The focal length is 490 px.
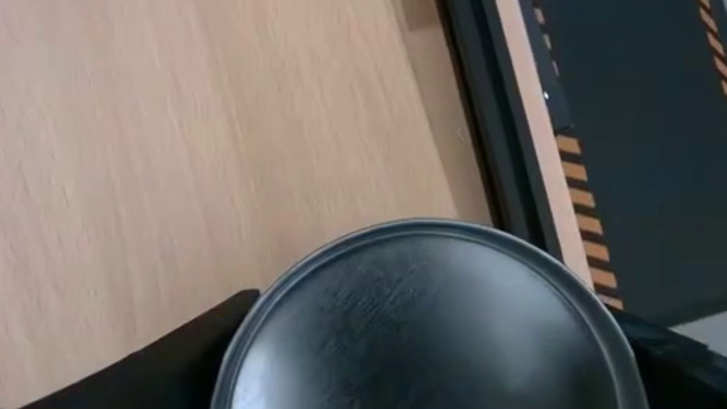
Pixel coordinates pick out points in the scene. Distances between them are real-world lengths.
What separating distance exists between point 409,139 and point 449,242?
4.19 inches

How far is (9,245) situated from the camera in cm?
16.5

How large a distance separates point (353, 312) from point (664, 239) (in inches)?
47.14

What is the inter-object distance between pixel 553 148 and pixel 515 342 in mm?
168

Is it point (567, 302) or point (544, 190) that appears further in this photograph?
point (544, 190)

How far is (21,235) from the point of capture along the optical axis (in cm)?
16.5

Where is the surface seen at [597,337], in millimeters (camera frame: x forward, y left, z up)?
(80, -39, -22)

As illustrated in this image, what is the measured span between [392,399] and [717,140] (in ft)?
4.406

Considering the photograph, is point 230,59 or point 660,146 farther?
point 660,146

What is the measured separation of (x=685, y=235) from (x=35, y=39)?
124.0 cm

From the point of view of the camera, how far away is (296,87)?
7.12 inches

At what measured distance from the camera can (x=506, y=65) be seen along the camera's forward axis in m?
0.219

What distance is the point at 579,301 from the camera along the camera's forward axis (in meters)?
0.081

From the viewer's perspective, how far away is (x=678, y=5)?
3.797ft

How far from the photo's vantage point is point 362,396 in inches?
2.93

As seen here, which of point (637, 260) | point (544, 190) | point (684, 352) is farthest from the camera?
point (637, 260)

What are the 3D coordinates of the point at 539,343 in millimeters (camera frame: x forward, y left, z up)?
(78, -29, -23)

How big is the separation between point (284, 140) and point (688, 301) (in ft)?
3.866

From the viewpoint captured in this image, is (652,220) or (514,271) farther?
(652,220)

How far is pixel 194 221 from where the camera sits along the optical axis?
171 millimetres

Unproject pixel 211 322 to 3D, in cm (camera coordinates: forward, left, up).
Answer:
(8.6, 2.7, -2.1)

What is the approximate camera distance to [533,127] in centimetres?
22.0

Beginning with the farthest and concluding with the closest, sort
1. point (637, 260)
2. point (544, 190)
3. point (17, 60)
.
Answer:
point (637, 260)
point (544, 190)
point (17, 60)
